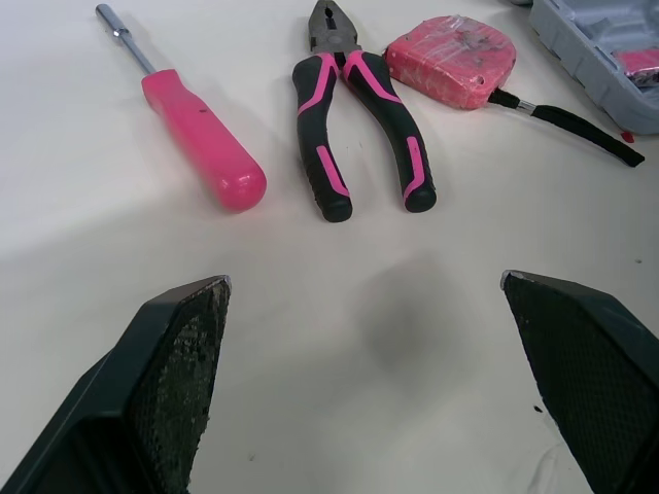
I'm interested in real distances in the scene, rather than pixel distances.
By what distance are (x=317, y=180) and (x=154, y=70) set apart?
10.4cm

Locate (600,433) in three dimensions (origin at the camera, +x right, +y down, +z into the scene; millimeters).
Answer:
(44, 31, 67)

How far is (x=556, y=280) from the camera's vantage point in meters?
0.09

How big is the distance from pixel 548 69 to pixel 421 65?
81 mm

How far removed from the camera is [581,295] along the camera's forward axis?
2.93 inches

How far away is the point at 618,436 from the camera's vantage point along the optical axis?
6.3 centimetres

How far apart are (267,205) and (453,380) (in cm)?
9.0

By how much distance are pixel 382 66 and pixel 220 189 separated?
10.4 centimetres

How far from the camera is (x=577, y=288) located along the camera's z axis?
0.08 m

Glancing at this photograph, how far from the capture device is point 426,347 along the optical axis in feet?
0.42

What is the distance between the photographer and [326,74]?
18.6 centimetres

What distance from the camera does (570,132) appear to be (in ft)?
0.63

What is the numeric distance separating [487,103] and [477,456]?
16.4 centimetres

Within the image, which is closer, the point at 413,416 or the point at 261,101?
the point at 413,416

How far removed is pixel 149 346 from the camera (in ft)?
0.21

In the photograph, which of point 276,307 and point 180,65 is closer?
point 276,307

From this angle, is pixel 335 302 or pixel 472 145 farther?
pixel 472 145

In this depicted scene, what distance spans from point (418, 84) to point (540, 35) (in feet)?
0.32

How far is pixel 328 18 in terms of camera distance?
217 millimetres

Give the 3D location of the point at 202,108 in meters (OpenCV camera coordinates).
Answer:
(-0.054, -0.058, 0.165)

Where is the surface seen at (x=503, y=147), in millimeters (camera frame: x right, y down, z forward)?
(78, -47, 185)
